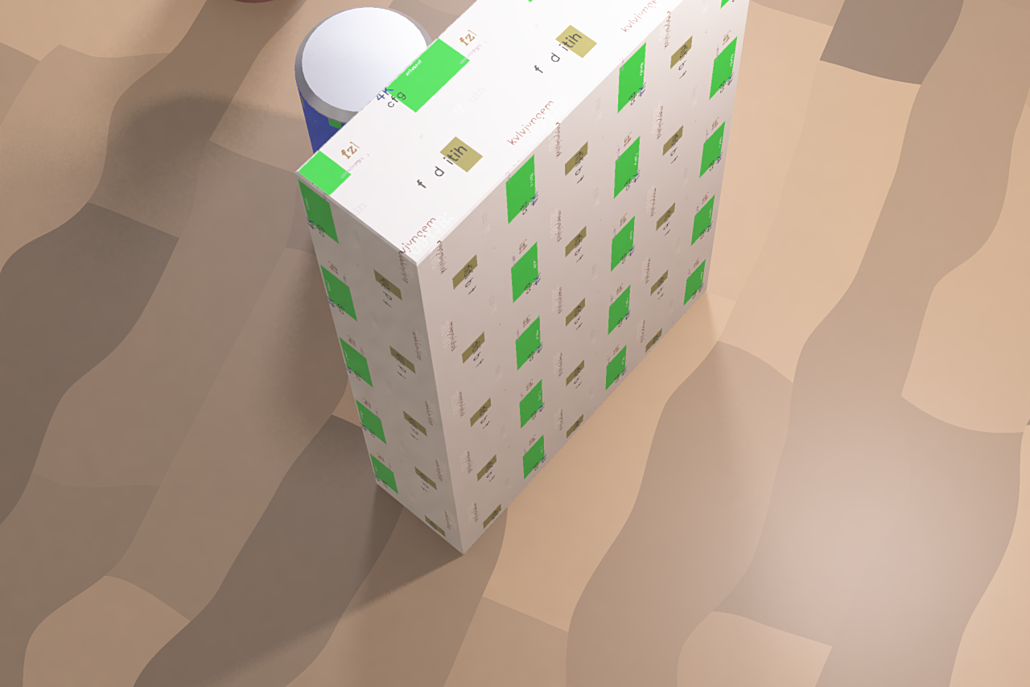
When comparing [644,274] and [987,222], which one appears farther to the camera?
[987,222]

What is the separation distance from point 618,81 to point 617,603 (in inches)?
11.52

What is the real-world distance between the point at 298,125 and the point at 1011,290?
1.246 feet

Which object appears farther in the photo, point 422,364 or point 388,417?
point 388,417

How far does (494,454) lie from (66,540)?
0.220m

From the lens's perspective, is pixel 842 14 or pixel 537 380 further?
pixel 842 14

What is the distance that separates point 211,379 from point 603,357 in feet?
0.660

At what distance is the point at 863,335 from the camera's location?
2.900ft

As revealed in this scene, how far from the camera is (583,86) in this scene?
61.2 cm

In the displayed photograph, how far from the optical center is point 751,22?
96.9cm

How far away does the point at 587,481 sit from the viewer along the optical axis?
85.4cm

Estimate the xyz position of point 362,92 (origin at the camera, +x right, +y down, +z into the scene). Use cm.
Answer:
(-6.9, -11.4, 81.0)

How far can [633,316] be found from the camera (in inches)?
32.36

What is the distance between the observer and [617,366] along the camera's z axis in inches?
33.54

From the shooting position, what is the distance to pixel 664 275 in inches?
32.31

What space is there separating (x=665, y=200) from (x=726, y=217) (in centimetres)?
16.9

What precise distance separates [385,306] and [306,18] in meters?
0.384

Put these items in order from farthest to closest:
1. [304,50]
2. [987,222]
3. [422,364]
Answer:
1. [987,222]
2. [304,50]
3. [422,364]

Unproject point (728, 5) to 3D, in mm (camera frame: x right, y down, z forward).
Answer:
(80, -127, 668)

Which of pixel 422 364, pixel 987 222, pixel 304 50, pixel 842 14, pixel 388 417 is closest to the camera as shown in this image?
pixel 422 364

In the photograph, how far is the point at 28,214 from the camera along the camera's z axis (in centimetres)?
92.8

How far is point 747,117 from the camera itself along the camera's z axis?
0.942 m

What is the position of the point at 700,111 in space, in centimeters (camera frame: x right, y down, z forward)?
(7.5, -9.4, 71.8)
